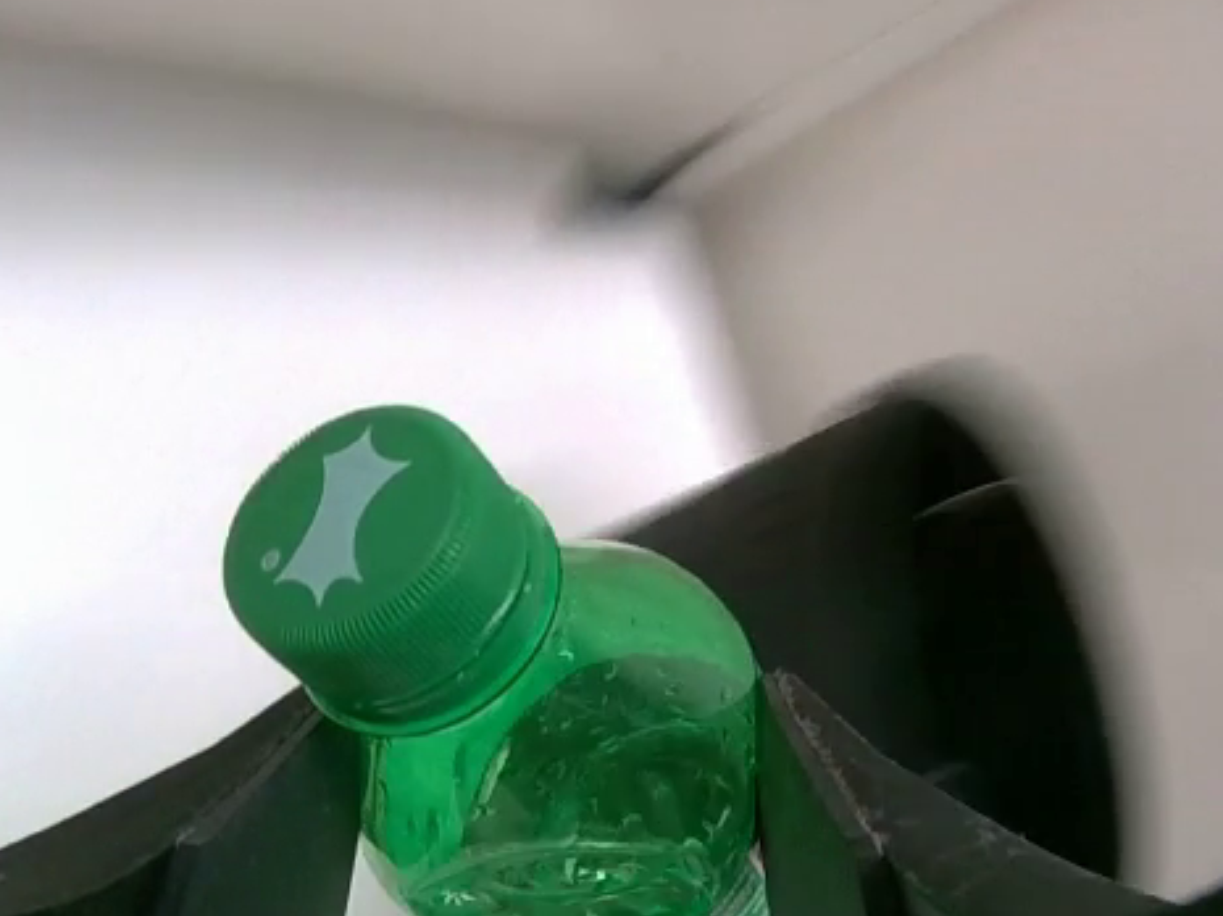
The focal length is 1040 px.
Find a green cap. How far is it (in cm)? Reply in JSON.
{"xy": [393, 569], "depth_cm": 9.7}
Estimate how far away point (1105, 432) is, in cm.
68.5
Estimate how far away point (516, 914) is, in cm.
12.0
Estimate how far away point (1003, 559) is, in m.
0.477
